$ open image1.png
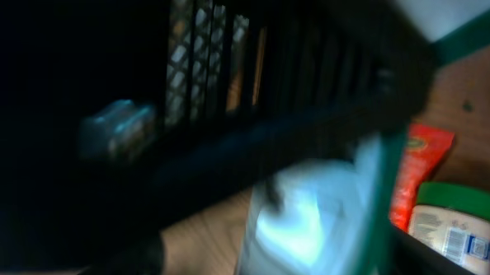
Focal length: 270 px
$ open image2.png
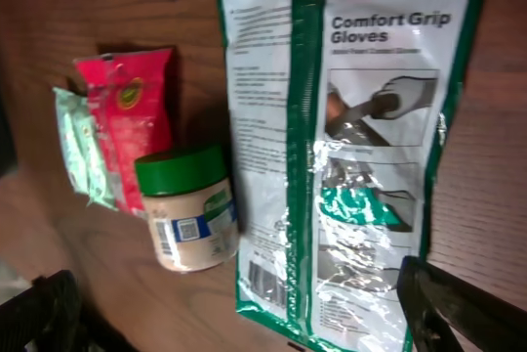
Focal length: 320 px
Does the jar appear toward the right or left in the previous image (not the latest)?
right
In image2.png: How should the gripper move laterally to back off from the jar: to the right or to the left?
right
